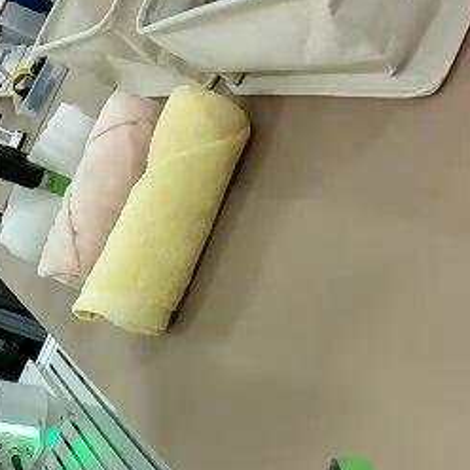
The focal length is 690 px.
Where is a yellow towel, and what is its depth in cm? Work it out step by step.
Location: (137, 283)
Edge pixels: (117, 325), (221, 98)
Apparent span = √((221 - 117)² + (325 - 98)²) = 250 px
Real span ≈ 20.8 cm
Depth = focal length × real span / apparent span = 690 × 20.8 / 250 = 57.4 cm
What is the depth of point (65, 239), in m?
0.707
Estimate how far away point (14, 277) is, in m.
1.019
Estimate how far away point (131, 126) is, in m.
0.690
